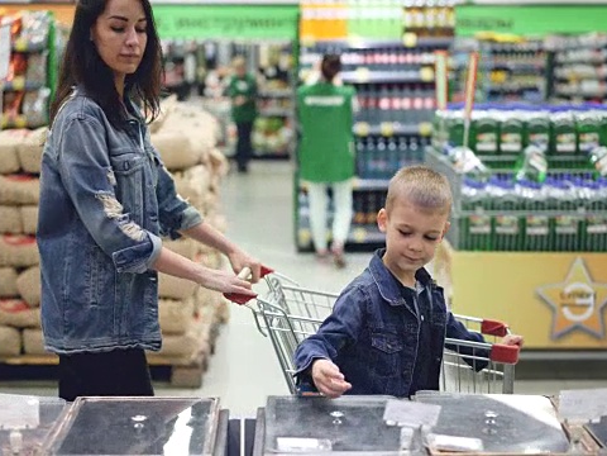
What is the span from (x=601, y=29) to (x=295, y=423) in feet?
51.7

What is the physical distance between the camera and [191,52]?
57.2 ft

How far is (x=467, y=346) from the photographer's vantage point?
3.02 meters

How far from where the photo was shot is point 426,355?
271cm

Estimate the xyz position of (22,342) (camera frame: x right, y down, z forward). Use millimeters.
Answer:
(-1439, 585, 5633)

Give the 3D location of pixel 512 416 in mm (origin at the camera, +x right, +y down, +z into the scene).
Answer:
(409, 367, 2143)

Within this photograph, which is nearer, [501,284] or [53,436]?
[53,436]

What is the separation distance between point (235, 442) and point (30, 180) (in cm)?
355

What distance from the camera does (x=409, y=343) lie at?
266 cm

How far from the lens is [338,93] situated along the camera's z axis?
350 inches

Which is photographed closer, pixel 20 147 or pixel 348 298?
pixel 348 298

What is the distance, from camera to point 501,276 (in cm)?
566

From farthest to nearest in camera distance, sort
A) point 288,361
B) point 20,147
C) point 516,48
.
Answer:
point 516,48, point 20,147, point 288,361

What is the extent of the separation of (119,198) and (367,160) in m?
7.16

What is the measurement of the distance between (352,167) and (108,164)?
21.4ft

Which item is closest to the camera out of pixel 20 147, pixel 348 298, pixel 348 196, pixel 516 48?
pixel 348 298

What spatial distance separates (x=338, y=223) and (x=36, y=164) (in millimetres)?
4118

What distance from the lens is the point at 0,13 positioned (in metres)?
9.57

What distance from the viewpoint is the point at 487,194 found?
5.56m

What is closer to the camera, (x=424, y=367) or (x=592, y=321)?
(x=424, y=367)

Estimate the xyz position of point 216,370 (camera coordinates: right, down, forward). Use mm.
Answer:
(-479, 788, 6090)

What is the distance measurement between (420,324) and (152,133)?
362 cm

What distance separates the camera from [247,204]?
43.4 ft
